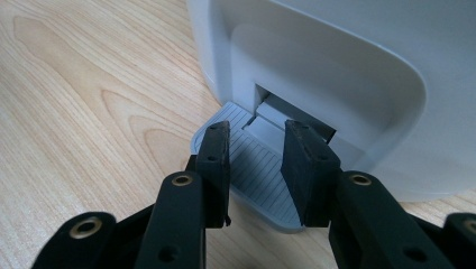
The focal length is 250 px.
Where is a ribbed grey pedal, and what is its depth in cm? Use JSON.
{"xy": [258, 184], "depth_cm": 9.4}
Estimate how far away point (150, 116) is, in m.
0.142
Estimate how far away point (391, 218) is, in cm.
5.5
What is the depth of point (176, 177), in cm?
7.2
